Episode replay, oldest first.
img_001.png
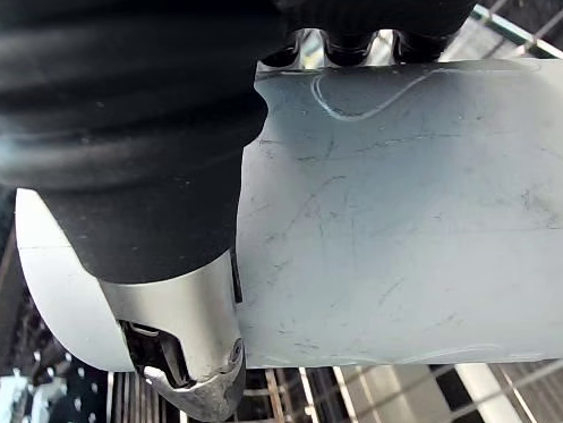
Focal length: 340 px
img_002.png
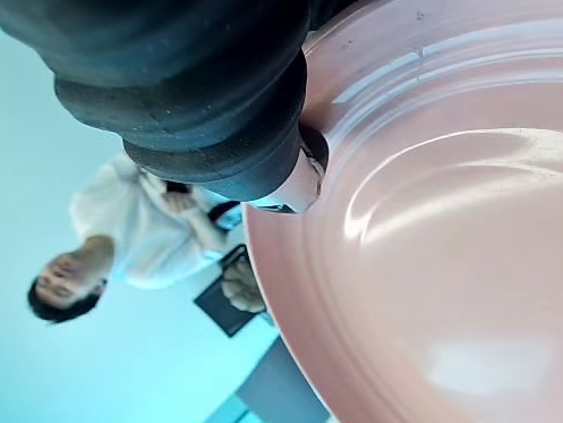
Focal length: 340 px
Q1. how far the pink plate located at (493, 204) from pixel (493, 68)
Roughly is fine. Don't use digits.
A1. five centimetres

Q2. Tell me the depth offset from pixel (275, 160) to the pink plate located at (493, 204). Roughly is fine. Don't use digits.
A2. four centimetres

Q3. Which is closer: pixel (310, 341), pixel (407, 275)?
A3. pixel (407, 275)

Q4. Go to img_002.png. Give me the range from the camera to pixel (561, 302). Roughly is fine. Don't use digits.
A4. twelve centimetres

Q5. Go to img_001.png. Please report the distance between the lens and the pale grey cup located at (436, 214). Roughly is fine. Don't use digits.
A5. eight centimetres

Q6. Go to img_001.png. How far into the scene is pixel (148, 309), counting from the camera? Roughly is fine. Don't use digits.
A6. six centimetres

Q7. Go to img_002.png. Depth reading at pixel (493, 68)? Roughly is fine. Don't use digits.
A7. nine centimetres

